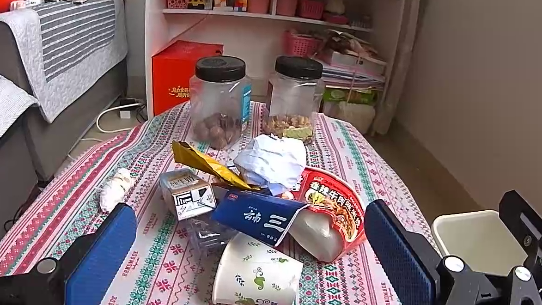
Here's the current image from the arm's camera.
The side of the image the yellow packet must move toward to reach the white bin @ <480, 239> is the right.
The white tissue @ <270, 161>, as compared with the red box @ <172, 65>, is found further to the right in the image.
toward the red box @ <172, 65>, the camera-relative depth direction for the white bin @ <480, 239>: farther
Toward the white bin @ <480, 239>, the yellow packet must move in the image in this vertical direction: down.
Against the yellow packet, in depth from the camera, the red box @ <172, 65> is farther.
The way the red box @ <172, 65> must go, vertically in the frame, to land at the white tissue is down.
In distance from the camera, the white tissue compared with the red box @ <172, 65> is closer.
